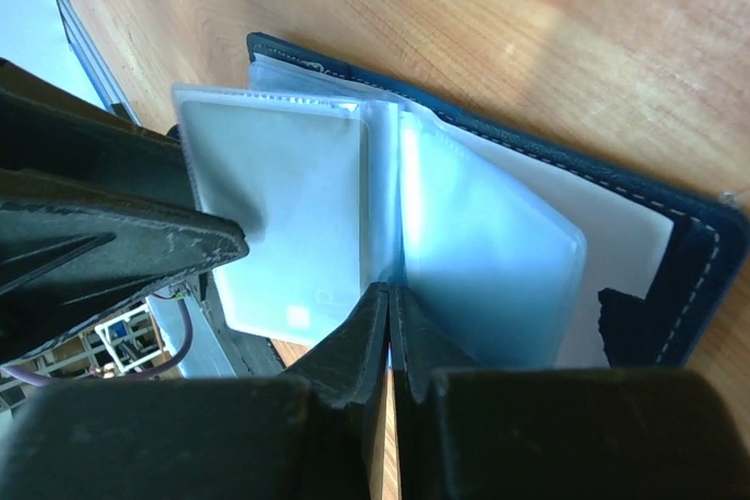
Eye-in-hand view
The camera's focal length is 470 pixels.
**Question:** Relative to my fingertips, how far to the side is the card holder at pixel (653, 320)? Use a full sentence.
**Answer:** The left/right displacement of the card holder at pixel (653, 320) relative to the tool tip is 5.2 centimetres right.

**Question:** the depth at the card holder at pixel (653, 320)? Use a full sentence.
**Answer:** The card holder at pixel (653, 320) has a depth from the camera of 8.3 centimetres.

